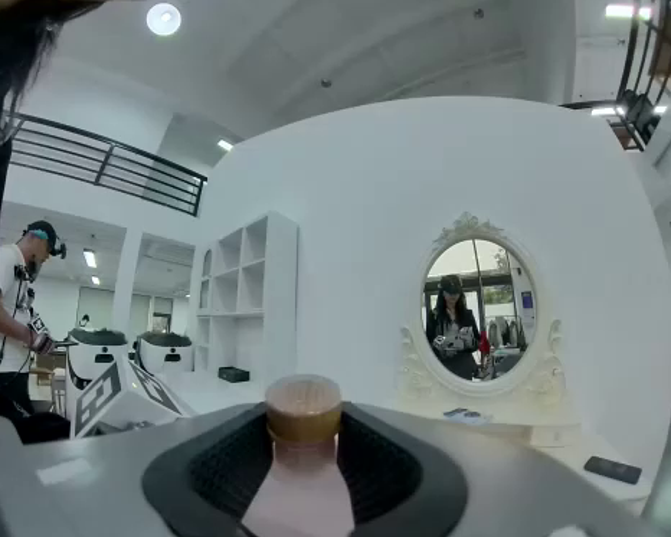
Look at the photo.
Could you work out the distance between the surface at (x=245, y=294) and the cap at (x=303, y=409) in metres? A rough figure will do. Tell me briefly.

The real-world distance between the surface at (x=245, y=294) and the cap at (x=303, y=409) is approximately 1.37m.

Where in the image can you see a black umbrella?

I can't find the black umbrella in this picture.

